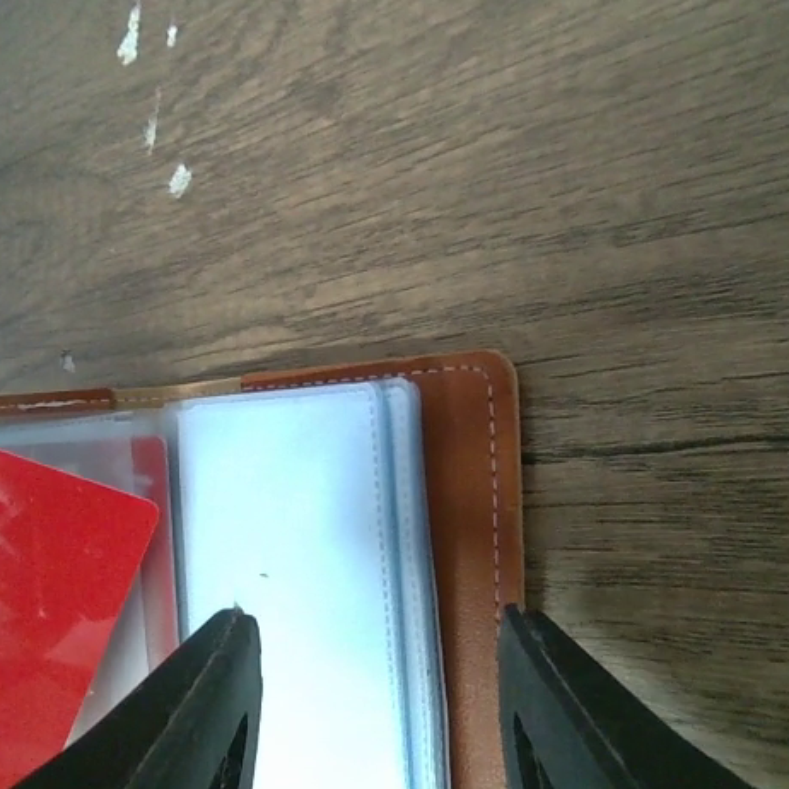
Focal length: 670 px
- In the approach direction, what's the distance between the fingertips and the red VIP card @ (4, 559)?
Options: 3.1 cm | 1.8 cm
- 3.1 cm
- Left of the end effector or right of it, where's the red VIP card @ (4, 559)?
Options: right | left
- left
